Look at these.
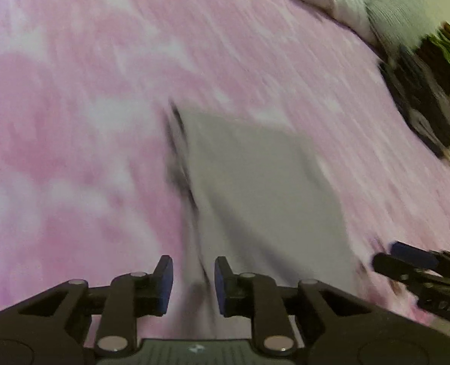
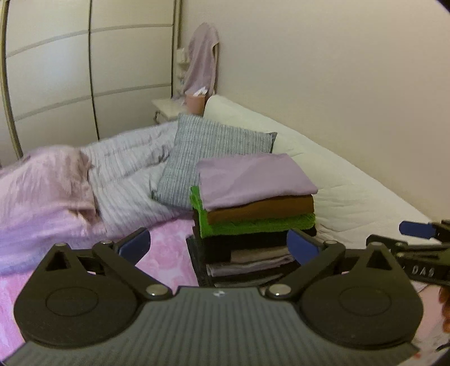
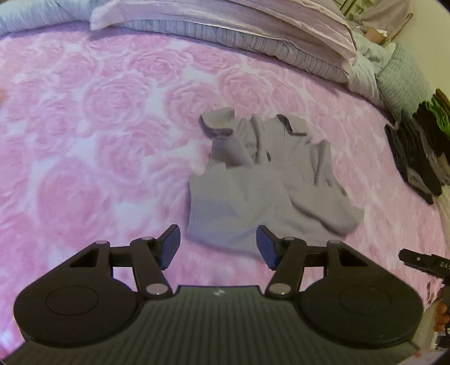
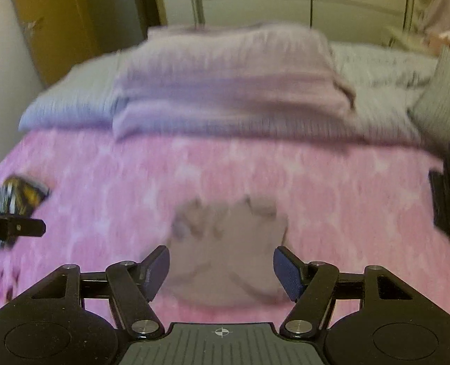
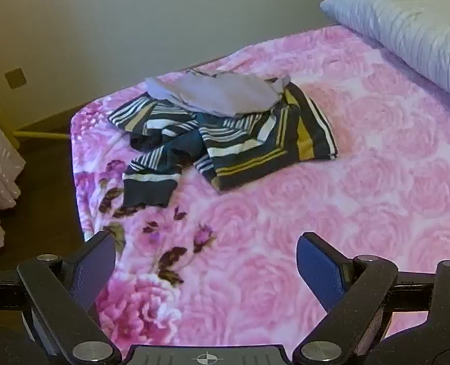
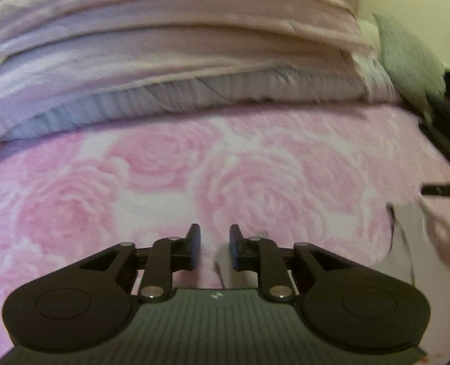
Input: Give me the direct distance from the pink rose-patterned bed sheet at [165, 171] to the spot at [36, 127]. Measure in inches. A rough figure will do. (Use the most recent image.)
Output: about 8 in
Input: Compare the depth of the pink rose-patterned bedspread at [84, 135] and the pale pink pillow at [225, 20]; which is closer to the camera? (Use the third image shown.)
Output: the pink rose-patterned bedspread
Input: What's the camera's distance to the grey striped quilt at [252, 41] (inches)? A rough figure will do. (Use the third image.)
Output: about 18 in
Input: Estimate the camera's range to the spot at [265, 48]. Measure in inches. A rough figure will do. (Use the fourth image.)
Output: about 25 in
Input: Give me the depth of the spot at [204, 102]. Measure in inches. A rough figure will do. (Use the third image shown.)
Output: about 15 in
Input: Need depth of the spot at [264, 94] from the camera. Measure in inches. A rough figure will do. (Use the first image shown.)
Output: about 13 in
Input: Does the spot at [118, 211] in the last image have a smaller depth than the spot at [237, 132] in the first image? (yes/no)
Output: yes
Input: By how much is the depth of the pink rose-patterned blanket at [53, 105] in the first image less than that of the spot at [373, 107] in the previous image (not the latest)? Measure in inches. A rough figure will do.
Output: 24 in
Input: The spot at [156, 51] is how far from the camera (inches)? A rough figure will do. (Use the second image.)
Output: about 67 in
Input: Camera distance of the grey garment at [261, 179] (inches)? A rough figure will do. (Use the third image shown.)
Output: about 13 in
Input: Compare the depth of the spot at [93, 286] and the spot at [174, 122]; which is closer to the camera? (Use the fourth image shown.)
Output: the spot at [93, 286]
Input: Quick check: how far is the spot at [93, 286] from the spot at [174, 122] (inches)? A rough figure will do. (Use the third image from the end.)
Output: about 30 in
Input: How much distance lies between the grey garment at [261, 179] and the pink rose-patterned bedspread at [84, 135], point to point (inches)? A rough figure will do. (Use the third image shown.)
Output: about 11 in
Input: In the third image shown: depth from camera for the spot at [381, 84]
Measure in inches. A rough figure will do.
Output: about 23 in
